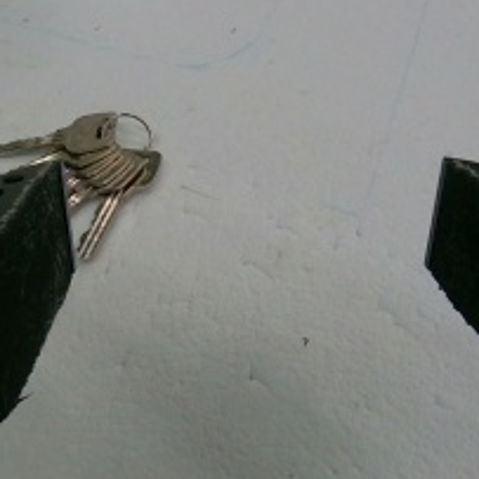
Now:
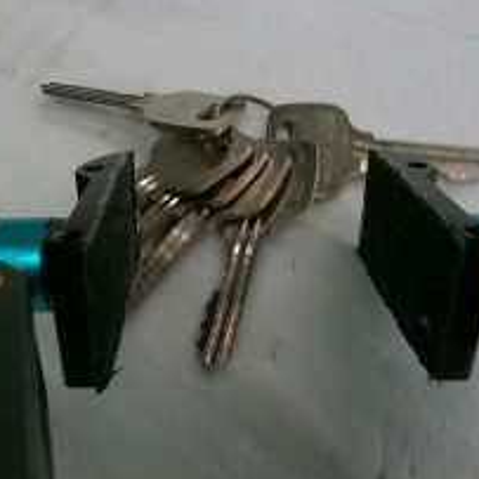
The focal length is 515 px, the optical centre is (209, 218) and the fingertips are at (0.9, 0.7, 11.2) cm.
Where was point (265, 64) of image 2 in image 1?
[62, 88]
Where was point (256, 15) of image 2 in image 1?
[59, 63]
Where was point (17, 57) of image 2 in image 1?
out of view
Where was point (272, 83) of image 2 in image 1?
[66, 98]
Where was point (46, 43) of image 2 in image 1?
out of view
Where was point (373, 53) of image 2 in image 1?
[127, 78]
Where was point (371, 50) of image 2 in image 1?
[126, 77]
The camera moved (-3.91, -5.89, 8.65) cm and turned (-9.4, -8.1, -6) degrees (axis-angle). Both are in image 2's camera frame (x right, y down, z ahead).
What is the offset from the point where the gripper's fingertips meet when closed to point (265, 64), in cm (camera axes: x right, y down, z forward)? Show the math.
Same point in image 1: (62, 88)
Lens distortion: small
With the camera's turn undone = (62, 88) rotated by (9.4, 8.1, 6) degrees = (151, -13)
Disparity in x = 151 - 265 = -114 px
Pixels from centre = 151 - 209 = -58 px
Depth = (focal length * move right - pixels from centre * move ahead) / disparity = (515 * (-3.91) - (-58) * 8.65) / (-114) = (-2013.65 - (-501.7)) / (-114) = -1511.95 / (-114) = 13.3 cm
Right of the camera = (x - centre x) * depth / focal length = (265 - 209) * 13.3 / 515 = 1.4 cm
Down from the camera = (y - centre y) * depth / focal length = (64 - 218) * 13.3 / 515 = -4.0 cm
From the fingertips = (right, down, depth) - fingertips = (1.4, -4.0, 13.3) - (0.9, 0.7, 11.2) = (0.5, -4.7, 2.1) cm
Is that point where the fingertips would close? no
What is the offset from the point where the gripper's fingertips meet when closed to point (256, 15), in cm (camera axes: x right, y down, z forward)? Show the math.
Same point in image 1: (59, 63)
Lens distortion: small
With the camera's turn undone = (59, 63) rotated by (9.4, 8.1, 6) degrees = (150, -41)
Disparity in x = 150 - 256 = -106 px
Pixels from centre = 150 - 209 = -59 px
Depth = (focal length * move right - pixels from centre * move ahead) / disparity = (515 * (-3.91) - (-59) * 8.65) / (-106) = (-2013.65 - (-510.35)) / (-106) = -1503.3 / (-106) = 14.2 cm
Right of the camera = (x - centre x) * depth / focal length = (256 - 209) * 14.2 / 515 = 1.3 cm
Down from the camera = (y - centre y) * depth / focal length = (15 - 218) * 14.2 / 515 = -5.6 cm
From the fingertips = (right, down, depth) - fingertips = (1.3, -5.6, 14.2) - (0.9, 0.7, 11.2) = (0.4, -6.3, 3.0) cm
Is that point where the fingertips would close? no
